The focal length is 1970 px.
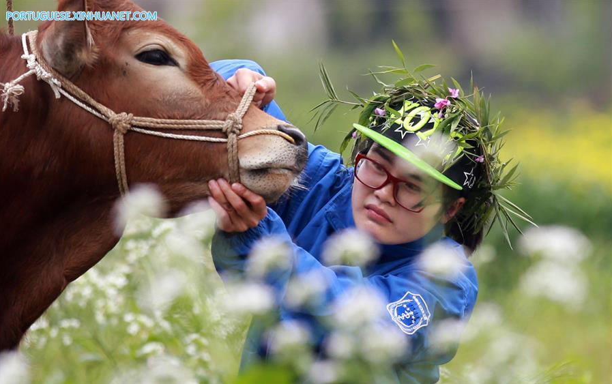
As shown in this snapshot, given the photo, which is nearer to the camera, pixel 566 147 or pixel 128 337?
pixel 128 337

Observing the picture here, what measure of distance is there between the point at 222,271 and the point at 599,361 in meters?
6.85

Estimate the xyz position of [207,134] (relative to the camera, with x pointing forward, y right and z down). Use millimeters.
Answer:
(6449, -322, -190)

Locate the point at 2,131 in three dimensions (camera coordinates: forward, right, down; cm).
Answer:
(643, -99, -20)

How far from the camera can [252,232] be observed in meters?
6.27

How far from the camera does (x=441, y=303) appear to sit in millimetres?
6797

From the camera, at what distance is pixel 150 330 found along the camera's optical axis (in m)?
8.66

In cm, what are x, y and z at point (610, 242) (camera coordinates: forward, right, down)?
(1736, 268, 44)

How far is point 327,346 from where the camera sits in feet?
21.1

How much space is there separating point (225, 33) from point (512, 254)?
1662 cm

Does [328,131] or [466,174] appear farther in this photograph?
[328,131]

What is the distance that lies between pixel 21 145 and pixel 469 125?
161 centimetres

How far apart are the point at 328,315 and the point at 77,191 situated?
1.09 m

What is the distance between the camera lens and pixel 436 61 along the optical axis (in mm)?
36407

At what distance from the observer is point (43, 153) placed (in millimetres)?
6480

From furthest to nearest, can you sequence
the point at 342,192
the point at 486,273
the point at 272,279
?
1. the point at 486,273
2. the point at 342,192
3. the point at 272,279

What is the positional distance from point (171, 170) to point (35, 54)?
1.92 ft

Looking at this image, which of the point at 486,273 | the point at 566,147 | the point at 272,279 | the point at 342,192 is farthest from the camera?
the point at 566,147

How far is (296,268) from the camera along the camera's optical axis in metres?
6.23

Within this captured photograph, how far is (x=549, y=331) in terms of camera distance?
13.5 metres

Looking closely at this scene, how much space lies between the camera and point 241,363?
23.5 feet

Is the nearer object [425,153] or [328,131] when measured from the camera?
[425,153]

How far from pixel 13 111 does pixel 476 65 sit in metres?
31.0
